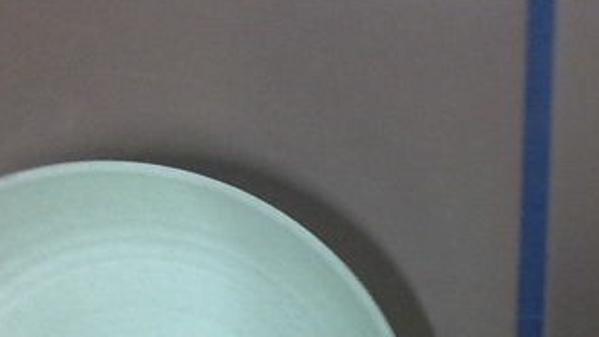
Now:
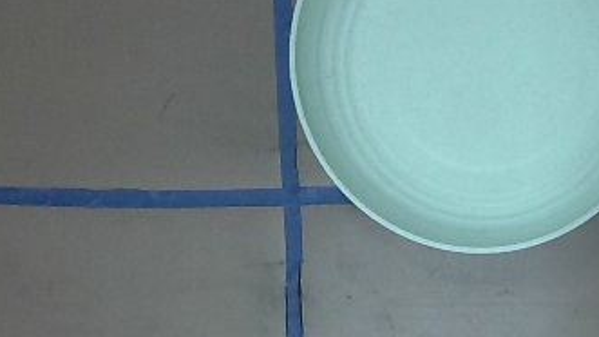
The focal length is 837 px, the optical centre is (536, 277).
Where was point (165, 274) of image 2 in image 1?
out of view
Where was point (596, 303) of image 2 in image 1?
out of view
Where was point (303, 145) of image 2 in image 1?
out of view
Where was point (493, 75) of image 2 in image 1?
out of view
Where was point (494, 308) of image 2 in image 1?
out of view
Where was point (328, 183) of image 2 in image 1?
out of view
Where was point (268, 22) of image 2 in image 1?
out of view
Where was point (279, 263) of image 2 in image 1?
out of view
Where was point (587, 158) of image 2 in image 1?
out of view
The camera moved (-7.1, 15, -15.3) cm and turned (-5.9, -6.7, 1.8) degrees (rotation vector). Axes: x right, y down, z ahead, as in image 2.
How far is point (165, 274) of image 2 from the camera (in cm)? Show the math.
Same point in image 1: out of view, so can't triangulate
Depth by eye: about 48.8 cm
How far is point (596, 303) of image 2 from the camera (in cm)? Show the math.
Same point in image 1: out of view, so can't triangulate
Depth by eye: about 47.4 cm
